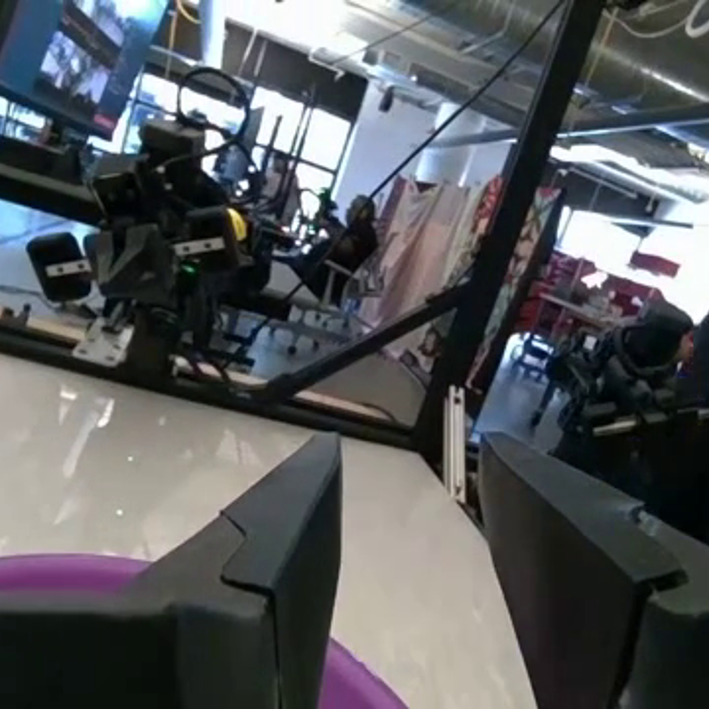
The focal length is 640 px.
* **sideways and up-down fingertip shift to the wider purple bucket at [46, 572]:** Left: 8.5 cm and down: 4.7 cm.
* **viewer distance to the wider purple bucket:** 15.6 cm.
